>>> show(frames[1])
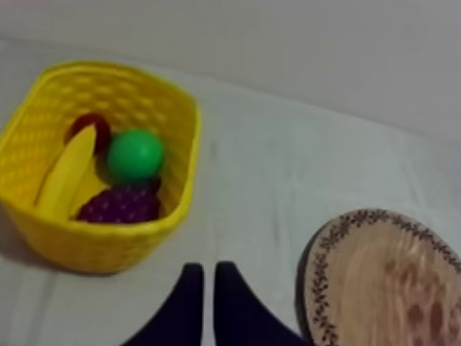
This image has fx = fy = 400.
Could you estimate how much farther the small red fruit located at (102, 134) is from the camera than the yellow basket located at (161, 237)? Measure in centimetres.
11.9
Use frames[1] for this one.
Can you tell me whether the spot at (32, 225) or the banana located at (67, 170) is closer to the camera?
spot at (32, 225)
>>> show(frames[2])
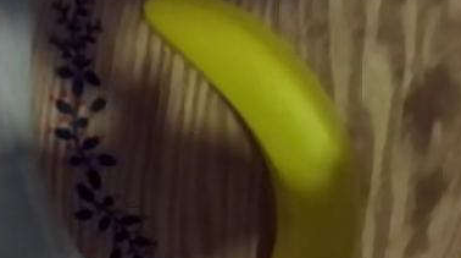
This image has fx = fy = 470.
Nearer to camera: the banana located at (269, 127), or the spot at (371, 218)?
banana located at (269, 127)
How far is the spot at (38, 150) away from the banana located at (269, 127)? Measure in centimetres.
11.7
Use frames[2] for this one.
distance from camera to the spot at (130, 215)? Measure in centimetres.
23.4
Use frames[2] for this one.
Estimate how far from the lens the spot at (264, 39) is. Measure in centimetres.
20.2
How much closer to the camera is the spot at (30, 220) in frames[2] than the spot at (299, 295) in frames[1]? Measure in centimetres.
20.4
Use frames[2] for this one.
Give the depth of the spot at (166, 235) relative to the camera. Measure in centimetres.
23.8
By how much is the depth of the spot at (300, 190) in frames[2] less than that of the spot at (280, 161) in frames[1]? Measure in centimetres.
37.4
